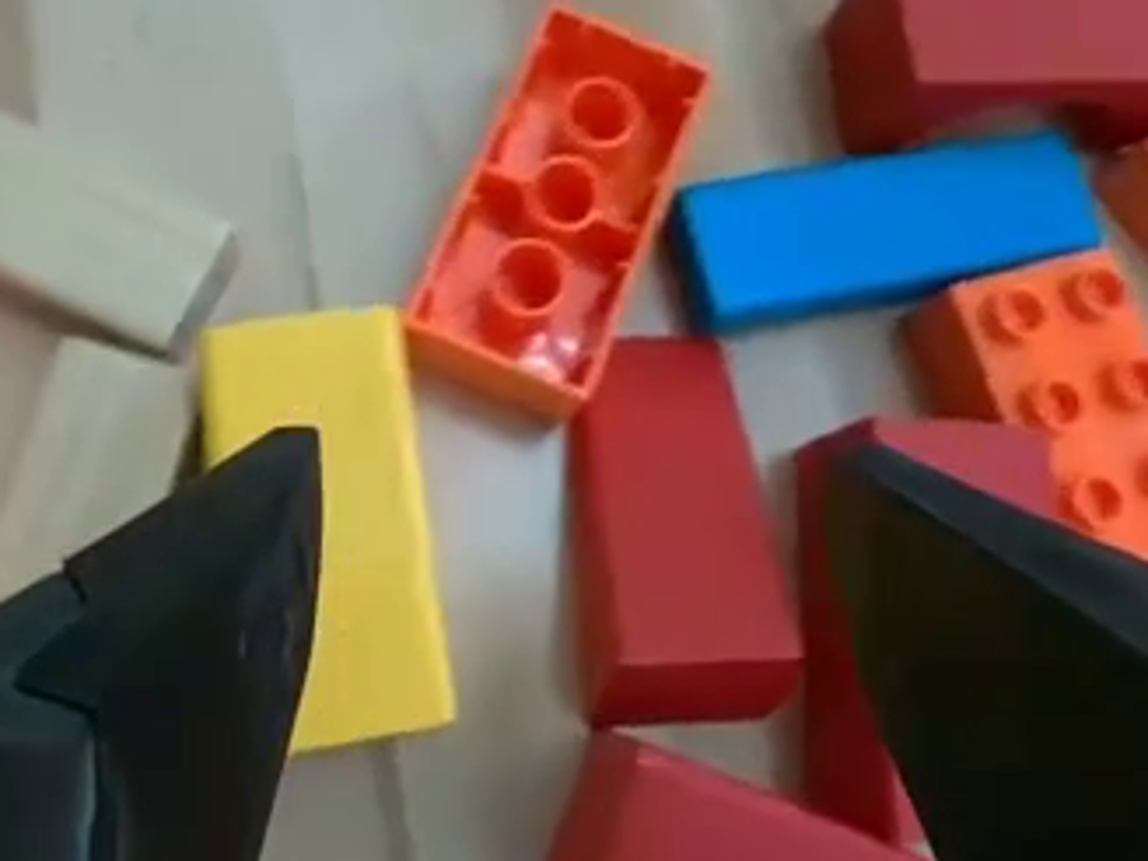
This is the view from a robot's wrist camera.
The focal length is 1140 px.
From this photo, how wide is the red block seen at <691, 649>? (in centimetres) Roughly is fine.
3 centimetres
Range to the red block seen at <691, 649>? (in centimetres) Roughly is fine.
16 centimetres
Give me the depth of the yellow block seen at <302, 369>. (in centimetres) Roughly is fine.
17 centimetres
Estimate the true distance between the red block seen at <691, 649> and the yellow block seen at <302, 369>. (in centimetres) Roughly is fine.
7 centimetres
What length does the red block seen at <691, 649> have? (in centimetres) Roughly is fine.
6 centimetres
